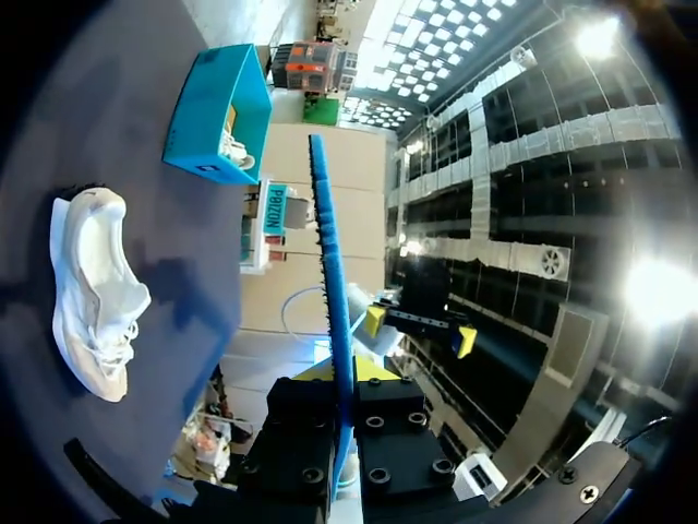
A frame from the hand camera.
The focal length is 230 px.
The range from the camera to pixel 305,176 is 2.37 metres.
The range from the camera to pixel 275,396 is 0.07 metres.
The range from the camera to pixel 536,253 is 3.24 metres.
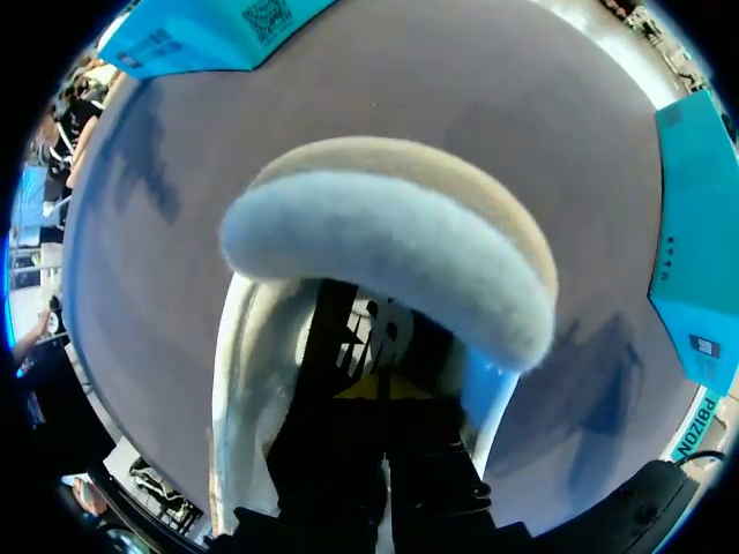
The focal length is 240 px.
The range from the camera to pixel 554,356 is 0.14 metres.
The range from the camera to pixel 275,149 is 0.13 metres.
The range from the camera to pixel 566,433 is 0.15 metres.
